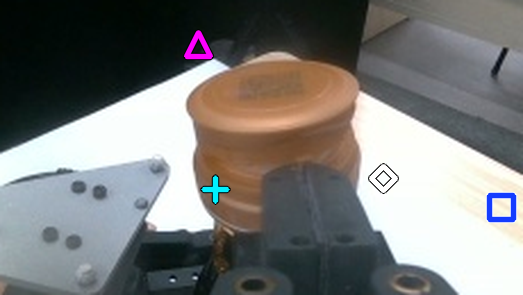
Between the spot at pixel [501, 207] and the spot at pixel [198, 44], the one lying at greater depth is the spot at pixel [198, 44].
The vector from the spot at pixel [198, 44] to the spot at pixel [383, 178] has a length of 37 inches.
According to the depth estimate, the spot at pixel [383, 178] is 18 inches from the camera.
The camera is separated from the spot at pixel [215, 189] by 5 inches.
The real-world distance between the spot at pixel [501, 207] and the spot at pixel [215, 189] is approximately 14 inches.
